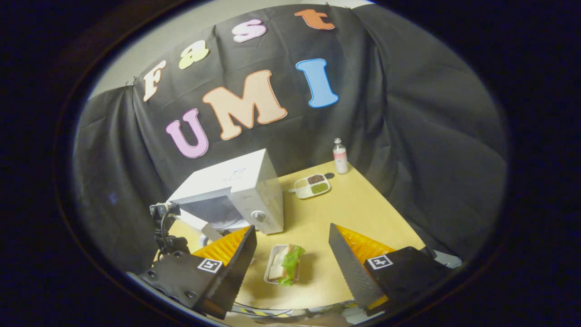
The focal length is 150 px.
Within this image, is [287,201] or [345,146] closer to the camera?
[287,201]

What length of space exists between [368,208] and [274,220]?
0.322m

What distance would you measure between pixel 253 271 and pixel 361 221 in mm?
394

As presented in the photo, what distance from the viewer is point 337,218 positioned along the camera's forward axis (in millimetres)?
454

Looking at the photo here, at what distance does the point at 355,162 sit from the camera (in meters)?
0.815

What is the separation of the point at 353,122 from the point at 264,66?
1.856 feet

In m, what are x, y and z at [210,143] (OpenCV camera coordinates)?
(-0.444, -0.155, 0.707)

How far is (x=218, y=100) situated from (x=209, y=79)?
0.161 m

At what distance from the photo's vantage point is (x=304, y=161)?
2.614 ft

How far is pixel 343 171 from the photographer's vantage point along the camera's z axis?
26.07 inches

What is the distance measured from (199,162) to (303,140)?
641 mm

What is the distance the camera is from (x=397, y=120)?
61.2cm

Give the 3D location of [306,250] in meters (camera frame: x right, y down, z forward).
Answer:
(0.047, 0.287, 0.377)

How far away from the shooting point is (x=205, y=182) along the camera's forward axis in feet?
1.543

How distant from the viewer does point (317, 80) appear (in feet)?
1.880

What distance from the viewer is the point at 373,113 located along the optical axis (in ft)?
2.206

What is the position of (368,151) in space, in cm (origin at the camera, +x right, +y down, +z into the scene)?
(47.6, -11.8, 79.9)

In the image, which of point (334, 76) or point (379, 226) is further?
point (334, 76)

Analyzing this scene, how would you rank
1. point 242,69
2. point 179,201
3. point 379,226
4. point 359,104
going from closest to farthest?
point 379,226
point 179,201
point 242,69
point 359,104

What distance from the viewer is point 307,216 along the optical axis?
50.8cm

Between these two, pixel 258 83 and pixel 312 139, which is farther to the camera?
pixel 312 139

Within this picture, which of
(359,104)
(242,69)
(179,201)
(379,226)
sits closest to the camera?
(379,226)

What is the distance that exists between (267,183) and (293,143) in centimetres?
35.3
